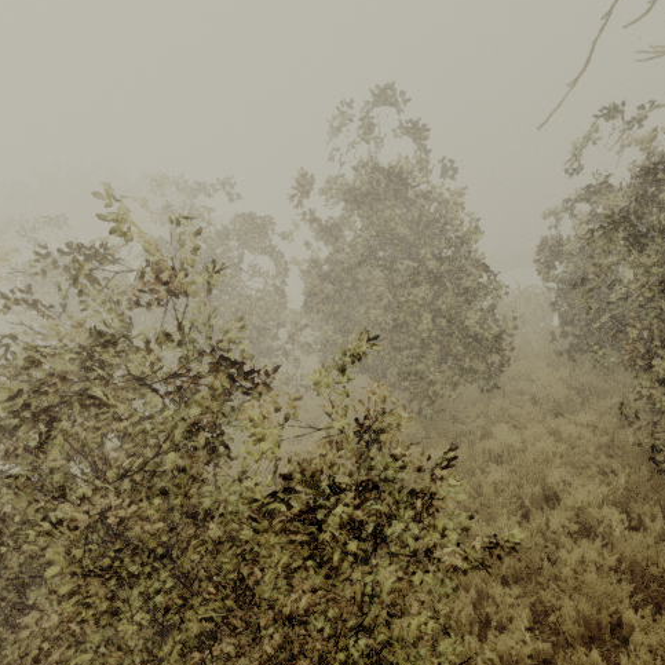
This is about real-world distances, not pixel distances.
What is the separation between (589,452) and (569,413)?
192 cm

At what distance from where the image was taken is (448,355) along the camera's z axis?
966cm

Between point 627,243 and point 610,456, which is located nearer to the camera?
point 627,243

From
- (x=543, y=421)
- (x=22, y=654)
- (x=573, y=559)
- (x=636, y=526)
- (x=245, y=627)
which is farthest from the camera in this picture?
(x=543, y=421)

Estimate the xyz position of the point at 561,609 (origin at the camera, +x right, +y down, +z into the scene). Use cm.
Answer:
(254, 307, 456)

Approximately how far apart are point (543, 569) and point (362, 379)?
10.6 m

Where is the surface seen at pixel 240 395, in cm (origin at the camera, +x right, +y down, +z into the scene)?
(-244, 173, 1203)

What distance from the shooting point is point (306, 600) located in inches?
86.1

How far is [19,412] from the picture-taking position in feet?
10.9

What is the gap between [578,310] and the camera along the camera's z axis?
10.8 meters

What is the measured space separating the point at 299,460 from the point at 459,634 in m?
3.45

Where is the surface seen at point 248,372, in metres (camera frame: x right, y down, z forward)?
(-0.57, 0.29, 3.13)

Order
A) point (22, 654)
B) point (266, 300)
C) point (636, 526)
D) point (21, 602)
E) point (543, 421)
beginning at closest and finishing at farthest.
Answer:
point (22, 654)
point (21, 602)
point (636, 526)
point (543, 421)
point (266, 300)

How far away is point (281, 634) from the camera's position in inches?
106

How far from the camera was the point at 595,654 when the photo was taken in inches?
142

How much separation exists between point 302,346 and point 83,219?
29.5 m

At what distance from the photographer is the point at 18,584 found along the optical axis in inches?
163

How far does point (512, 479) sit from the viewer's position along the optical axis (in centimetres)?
672

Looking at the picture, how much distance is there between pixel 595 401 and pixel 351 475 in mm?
8144

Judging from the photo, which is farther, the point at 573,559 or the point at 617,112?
the point at 617,112

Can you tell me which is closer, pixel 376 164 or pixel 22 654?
pixel 22 654

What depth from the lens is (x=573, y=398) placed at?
878 cm
